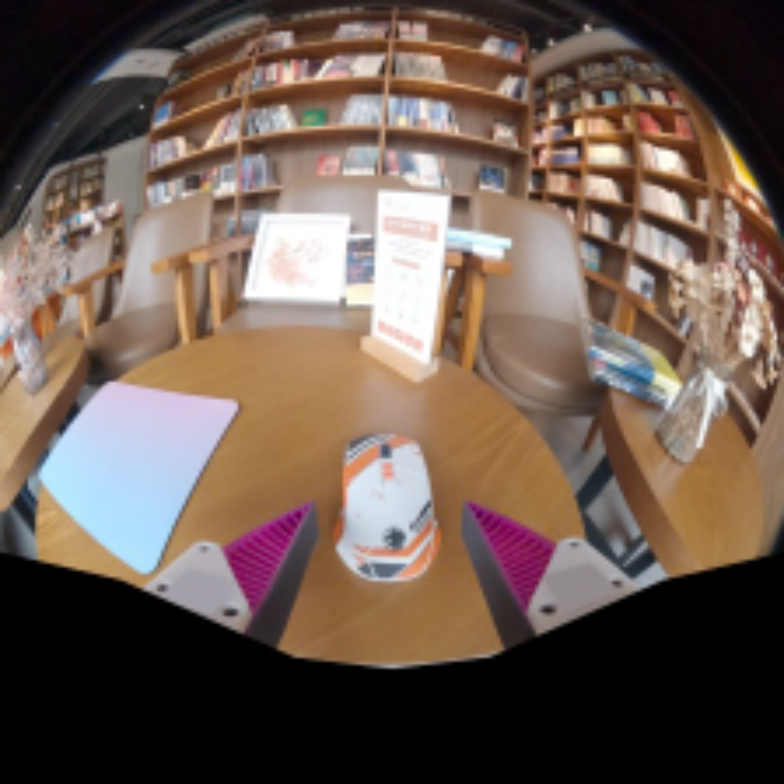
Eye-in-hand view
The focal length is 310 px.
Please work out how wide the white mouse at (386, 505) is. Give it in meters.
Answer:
0.056
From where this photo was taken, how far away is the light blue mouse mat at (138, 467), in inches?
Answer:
8.1
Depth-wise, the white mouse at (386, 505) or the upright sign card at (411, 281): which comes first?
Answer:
white mouse
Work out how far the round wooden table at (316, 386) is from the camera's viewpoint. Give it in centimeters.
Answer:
33.8
